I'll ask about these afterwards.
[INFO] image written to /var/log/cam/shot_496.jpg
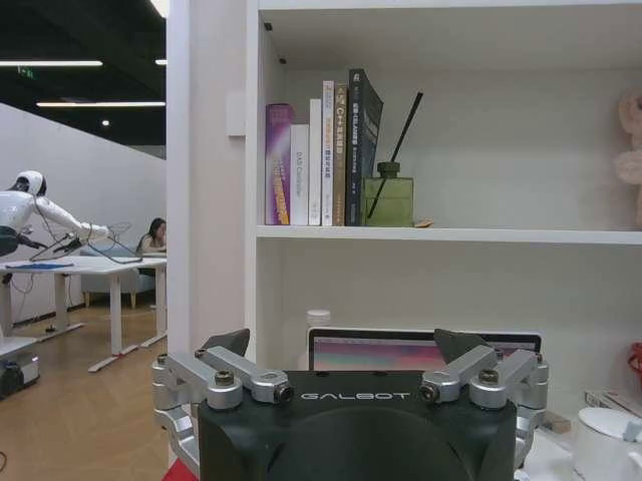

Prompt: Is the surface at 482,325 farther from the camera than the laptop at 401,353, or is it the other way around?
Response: The surface at 482,325

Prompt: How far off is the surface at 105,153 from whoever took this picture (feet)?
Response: Around 15.6 feet

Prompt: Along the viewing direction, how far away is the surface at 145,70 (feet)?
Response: Around 18.8 feet

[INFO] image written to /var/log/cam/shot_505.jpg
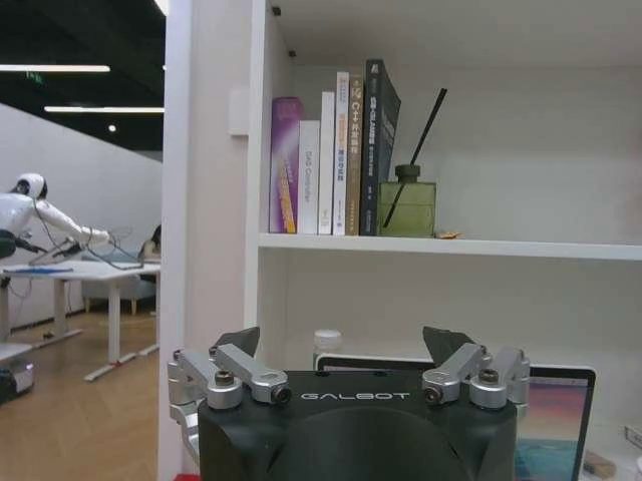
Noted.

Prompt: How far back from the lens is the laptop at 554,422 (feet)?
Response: Around 1.4 feet

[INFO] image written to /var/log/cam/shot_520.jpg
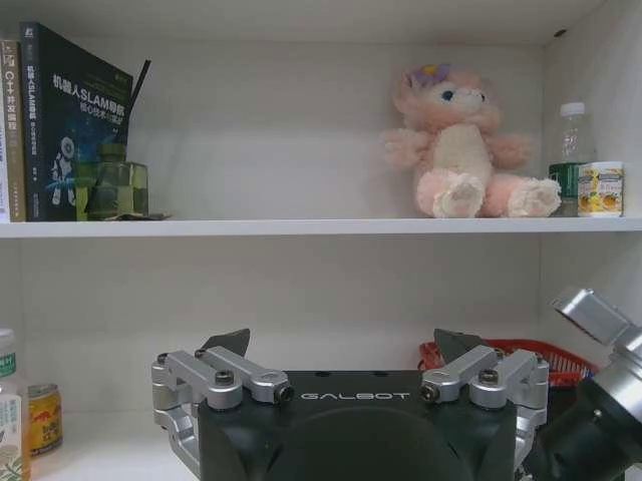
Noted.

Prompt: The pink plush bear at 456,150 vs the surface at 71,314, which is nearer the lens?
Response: The pink plush bear at 456,150

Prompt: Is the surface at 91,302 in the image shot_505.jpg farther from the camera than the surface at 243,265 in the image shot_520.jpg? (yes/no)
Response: Yes

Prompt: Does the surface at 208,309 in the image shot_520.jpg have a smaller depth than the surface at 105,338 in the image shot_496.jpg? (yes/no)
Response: Yes

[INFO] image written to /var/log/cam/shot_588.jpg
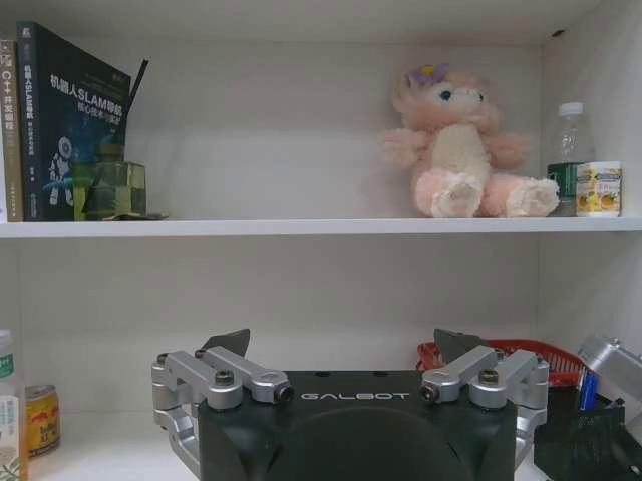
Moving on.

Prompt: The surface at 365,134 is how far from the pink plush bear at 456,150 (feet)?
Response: Around 0.6 feet

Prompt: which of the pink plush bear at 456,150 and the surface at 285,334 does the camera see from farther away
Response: The surface at 285,334

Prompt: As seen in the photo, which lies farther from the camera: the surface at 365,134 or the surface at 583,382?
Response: The surface at 365,134

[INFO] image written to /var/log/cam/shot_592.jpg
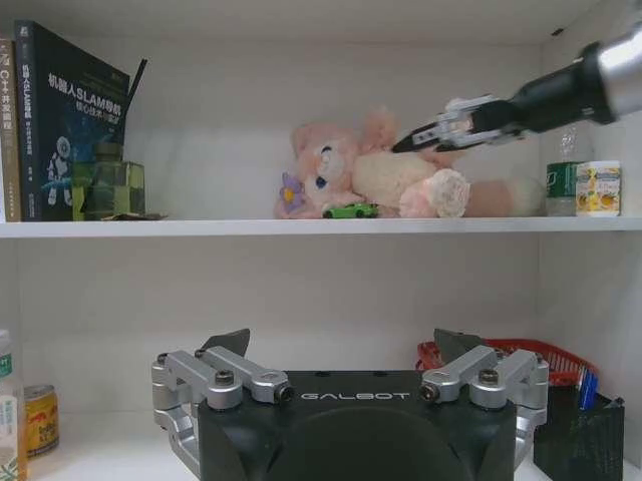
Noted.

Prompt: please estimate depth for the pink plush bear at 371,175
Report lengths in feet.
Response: Around 2.0 feet

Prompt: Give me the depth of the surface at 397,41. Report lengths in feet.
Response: Around 2.3 feet

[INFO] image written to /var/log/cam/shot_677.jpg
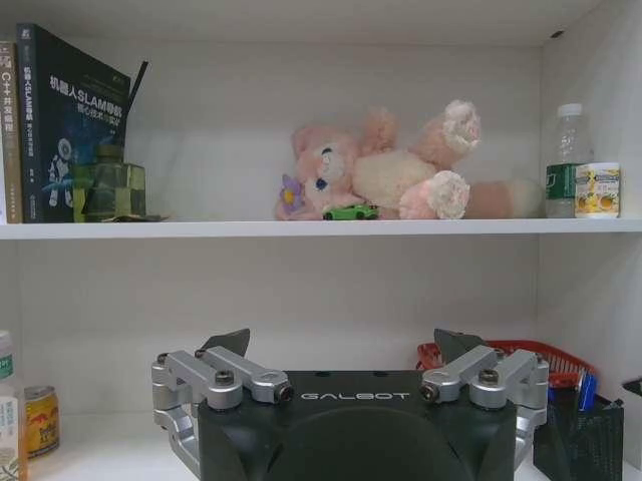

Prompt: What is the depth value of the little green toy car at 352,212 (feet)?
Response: Around 1.8 feet

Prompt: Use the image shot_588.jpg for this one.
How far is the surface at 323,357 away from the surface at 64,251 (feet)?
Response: Around 1.7 feet

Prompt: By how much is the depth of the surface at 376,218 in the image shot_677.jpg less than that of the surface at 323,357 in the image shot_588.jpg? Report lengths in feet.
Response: 0.6 feet

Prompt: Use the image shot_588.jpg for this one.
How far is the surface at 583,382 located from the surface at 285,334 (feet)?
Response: Around 1.5 feet

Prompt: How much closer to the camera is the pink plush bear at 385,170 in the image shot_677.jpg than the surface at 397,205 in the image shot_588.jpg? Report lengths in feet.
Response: 0.4 feet

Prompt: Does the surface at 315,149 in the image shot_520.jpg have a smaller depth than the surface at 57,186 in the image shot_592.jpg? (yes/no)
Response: No

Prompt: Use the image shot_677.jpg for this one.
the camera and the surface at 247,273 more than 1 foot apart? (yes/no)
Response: Yes

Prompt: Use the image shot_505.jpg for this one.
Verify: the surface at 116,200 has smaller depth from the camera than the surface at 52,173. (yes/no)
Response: No

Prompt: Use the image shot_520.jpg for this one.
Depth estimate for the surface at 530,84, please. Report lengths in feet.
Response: Around 2.4 feet

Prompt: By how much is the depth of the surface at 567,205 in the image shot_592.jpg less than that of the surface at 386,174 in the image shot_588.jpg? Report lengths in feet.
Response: 0.4 feet

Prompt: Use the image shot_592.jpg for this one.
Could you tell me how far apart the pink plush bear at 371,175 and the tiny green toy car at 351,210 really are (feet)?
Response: Around 0.3 feet

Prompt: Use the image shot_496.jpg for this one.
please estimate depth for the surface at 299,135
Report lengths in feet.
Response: Around 2.2 feet

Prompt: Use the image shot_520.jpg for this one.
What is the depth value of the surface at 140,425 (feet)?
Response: Around 2.2 feet

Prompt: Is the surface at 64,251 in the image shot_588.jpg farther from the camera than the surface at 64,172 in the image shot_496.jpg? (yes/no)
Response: No

